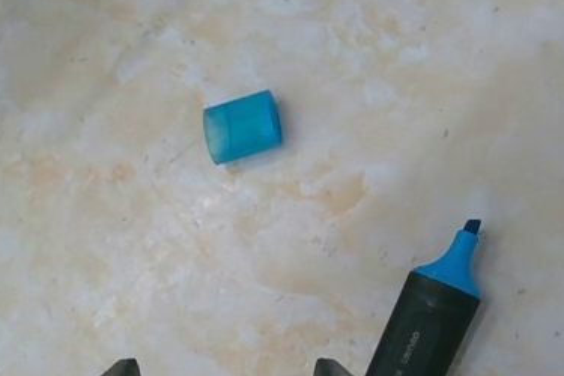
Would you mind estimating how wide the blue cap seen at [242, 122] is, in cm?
Around 3.3cm
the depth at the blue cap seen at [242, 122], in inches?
Around 11.0in
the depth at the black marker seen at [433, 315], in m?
Around 0.234m
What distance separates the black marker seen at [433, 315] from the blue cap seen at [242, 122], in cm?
Around 11.6cm
